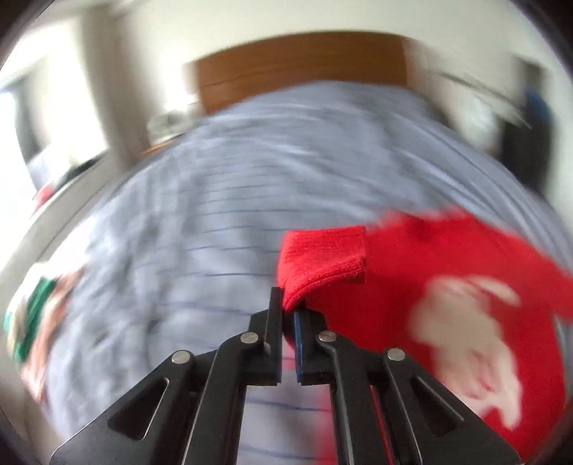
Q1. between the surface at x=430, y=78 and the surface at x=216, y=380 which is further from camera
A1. the surface at x=430, y=78

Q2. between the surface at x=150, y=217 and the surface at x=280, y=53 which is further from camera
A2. the surface at x=280, y=53

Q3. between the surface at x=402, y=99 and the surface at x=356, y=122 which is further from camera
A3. the surface at x=402, y=99

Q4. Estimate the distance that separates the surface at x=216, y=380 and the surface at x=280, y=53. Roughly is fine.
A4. 167 cm

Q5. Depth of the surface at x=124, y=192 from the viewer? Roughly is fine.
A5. 61 cm

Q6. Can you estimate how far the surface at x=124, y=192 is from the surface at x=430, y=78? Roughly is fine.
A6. 207 cm

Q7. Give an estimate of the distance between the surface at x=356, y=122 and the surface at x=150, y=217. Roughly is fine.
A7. 85 cm

